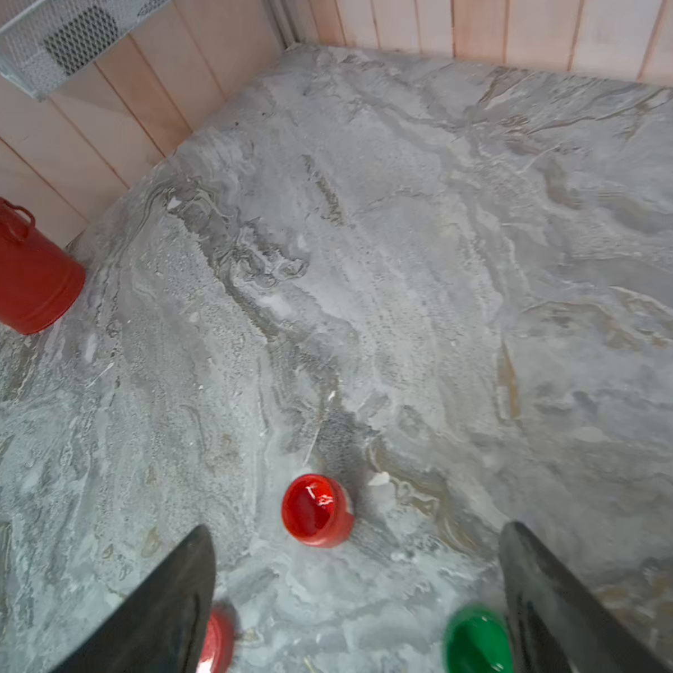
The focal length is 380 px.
What movement along the gripper's own three axes takes its tips to the red lid at (216, 648)?
A. right by 0.079 m, down by 0.146 m, forward by 0.047 m B. right by 0.079 m, up by 0.146 m, forward by 0.047 m C. left by 0.079 m, up by 0.146 m, forward by 0.047 m D. left by 0.079 m, down by 0.146 m, forward by 0.047 m
Answer: D. left by 0.079 m, down by 0.146 m, forward by 0.047 m
how far is the hand from the red paint jar at (317, 506) at the finger tips
A. 0.128 m B. 0.230 m
Answer: A. 0.128 m
